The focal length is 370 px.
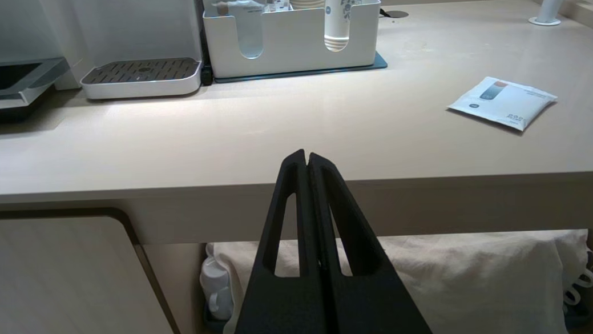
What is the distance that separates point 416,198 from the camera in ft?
1.419

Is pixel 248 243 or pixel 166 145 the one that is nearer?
pixel 166 145

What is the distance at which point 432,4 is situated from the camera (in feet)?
3.084

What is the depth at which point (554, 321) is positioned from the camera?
0.713 m

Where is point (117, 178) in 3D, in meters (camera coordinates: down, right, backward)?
(0.013, -0.211, -0.423)

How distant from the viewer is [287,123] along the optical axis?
20.22 inches

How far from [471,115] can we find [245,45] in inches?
13.89

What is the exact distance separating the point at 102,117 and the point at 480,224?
0.541 m

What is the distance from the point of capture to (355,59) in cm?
63.7

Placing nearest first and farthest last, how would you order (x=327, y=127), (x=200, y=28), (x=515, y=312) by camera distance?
(x=327, y=127) → (x=200, y=28) → (x=515, y=312)

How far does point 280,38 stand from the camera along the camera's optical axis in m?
0.599

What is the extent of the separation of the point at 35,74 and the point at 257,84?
33.6 centimetres

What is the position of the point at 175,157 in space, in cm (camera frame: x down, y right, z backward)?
(-1.1, -15.1, -45.2)

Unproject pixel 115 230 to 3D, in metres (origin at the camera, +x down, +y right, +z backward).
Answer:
(0.077, -0.221, -0.436)

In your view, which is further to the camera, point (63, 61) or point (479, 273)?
point (479, 273)

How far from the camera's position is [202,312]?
0.762 m

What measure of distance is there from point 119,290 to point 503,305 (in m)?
0.686

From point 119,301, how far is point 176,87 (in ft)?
1.114

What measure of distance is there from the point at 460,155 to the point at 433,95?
15.0 cm

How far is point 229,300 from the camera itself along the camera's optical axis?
71.4cm

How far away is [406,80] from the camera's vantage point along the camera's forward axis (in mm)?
607

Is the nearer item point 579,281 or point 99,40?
point 99,40

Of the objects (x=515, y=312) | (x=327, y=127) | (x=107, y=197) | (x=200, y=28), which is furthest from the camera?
(x=515, y=312)
